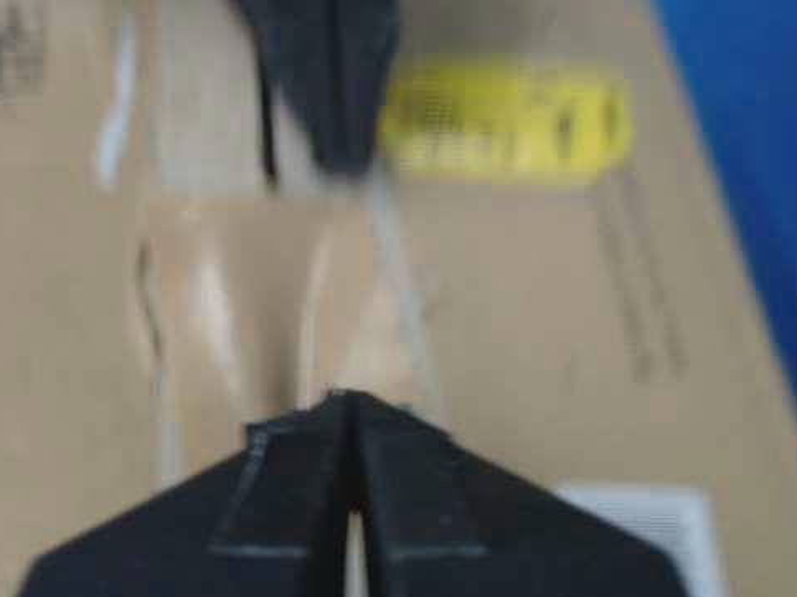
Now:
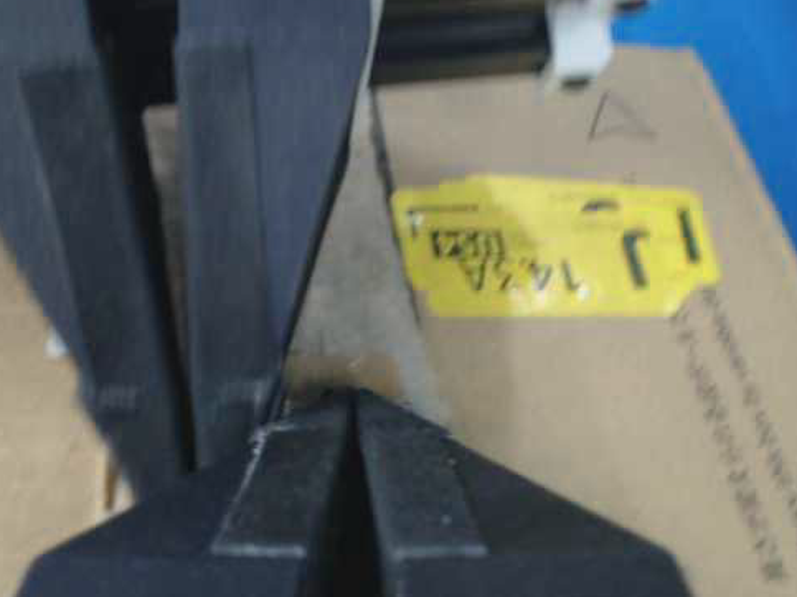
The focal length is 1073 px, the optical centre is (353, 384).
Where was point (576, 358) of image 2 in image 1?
[513, 208]
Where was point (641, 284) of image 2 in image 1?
[567, 156]
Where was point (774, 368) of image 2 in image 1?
[670, 222]
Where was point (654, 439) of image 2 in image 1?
[571, 266]
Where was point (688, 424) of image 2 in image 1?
[599, 257]
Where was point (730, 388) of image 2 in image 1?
[633, 234]
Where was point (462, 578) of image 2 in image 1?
on the gripper
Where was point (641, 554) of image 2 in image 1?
on the gripper
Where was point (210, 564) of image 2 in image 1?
on the gripper
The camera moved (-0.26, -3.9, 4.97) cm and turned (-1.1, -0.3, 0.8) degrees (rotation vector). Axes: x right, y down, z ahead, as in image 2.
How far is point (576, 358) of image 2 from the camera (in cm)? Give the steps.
In image 1: (513, 208)
Lens distortion: small
Corrected for the turn = (513, 208) rotated by (1.1, 0.3, -0.8) degrees = (517, 184)
Shift in y = 184 - 358 = -174 px
Pixels from centre = 184 - 384 = -200 px
Depth = (focal length * move down - pixels from centre * move ahead) / shift = (1073 * (-3.9) - (-200) * 4.97) / (-174) = (-4184.7 - (-994)) / (-174) = -3190.7 / (-174) = 18.3 cm
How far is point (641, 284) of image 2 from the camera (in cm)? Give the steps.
In image 1: (567, 156)
Lens distortion: small
Corrected for the turn = (567, 156) rotated by (1.1, 0.3, -0.8) degrees = (570, 131)
Shift in y = 131 - 284 = -153 px
Pixels from centre = 131 - 384 = -253 px
Depth = (focal length * move down - pixels from centre * move ahead) / shift = (1073 * (-3.9) - (-253) * 4.97) / (-153) = (-4184.7 - (-1257.41)) / (-153) = -2927.29 / (-153) = 19.1 cm
